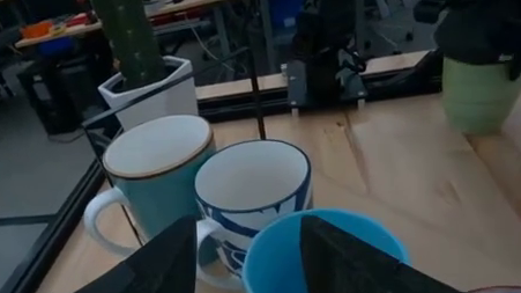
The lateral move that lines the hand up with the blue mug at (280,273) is 0.027 m to the right.
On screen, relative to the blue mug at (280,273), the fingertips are higher.
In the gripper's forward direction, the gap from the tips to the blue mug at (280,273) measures 0.107 m.
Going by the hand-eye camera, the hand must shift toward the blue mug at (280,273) down.
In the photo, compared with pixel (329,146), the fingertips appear lower.
